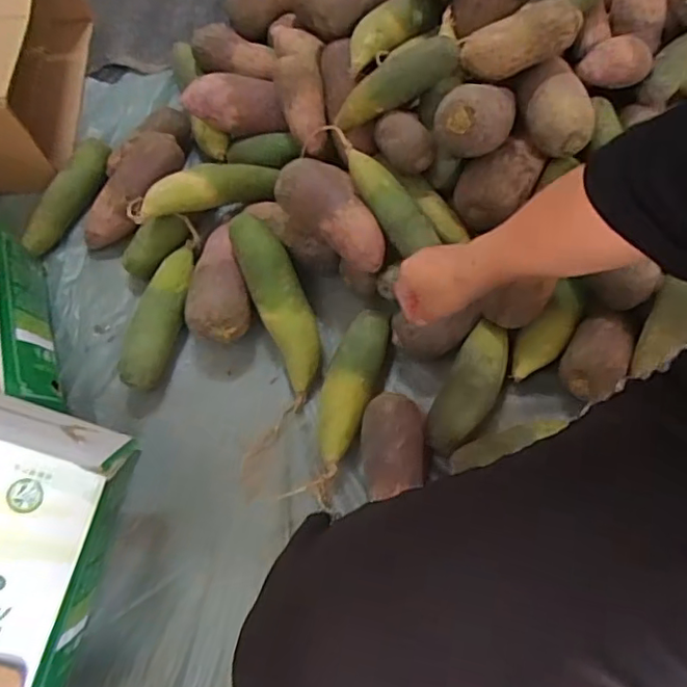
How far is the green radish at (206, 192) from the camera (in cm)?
78.1
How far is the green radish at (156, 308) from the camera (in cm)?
75.0
